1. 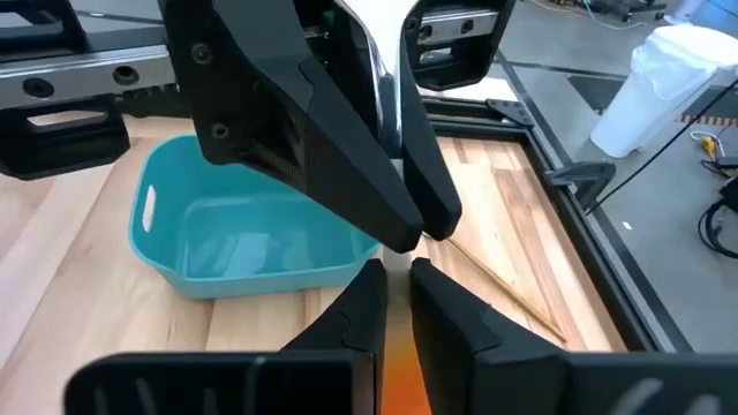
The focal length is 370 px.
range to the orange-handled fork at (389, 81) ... 10 cm
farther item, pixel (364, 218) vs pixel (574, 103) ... pixel (574, 103)
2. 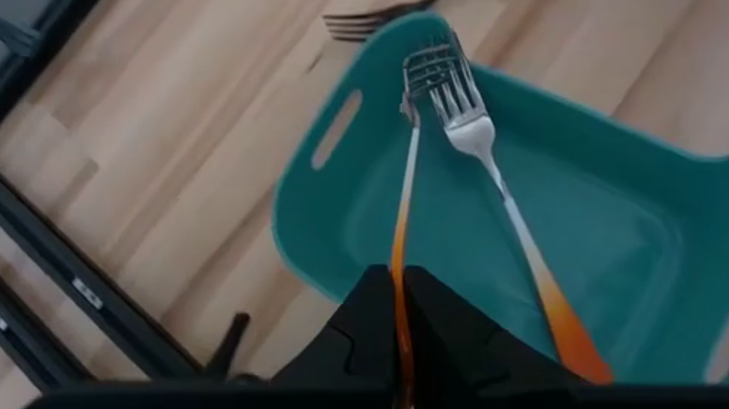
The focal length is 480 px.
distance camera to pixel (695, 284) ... 24 cm
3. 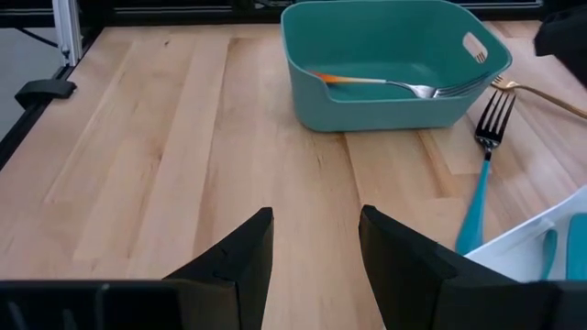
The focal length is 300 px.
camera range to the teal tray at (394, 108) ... 28 cm
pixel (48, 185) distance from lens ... 27 cm
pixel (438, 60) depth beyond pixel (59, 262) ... 14 cm
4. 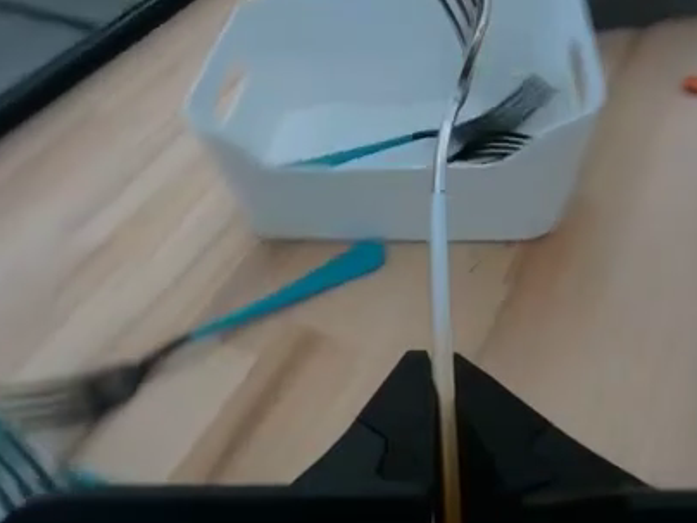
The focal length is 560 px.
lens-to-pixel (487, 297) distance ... 28 cm
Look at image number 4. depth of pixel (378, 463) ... 6 cm
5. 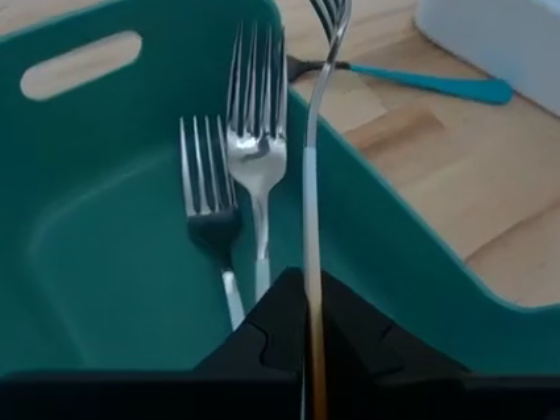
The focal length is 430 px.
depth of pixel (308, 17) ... 28 cm
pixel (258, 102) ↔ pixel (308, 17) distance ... 14 cm
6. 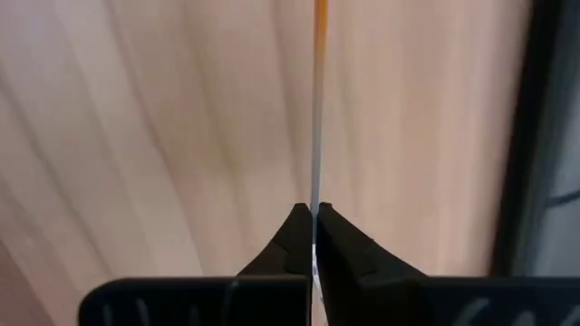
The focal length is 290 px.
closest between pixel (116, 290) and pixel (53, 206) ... pixel (116, 290)
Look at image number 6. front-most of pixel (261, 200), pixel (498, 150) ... pixel (261, 200)
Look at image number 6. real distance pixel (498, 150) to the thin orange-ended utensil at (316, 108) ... 13 cm
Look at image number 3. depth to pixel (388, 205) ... 26 cm
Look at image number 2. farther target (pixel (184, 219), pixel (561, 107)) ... pixel (184, 219)
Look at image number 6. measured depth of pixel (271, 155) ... 14 cm
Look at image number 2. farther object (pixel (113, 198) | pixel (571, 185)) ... pixel (113, 198)
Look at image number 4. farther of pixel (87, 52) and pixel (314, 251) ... pixel (87, 52)
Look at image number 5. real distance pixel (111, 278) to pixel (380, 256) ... 11 cm
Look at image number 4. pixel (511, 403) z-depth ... 8 cm
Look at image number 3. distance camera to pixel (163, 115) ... 33 cm
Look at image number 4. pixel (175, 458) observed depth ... 25 cm
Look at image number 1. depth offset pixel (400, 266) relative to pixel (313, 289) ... -25 cm
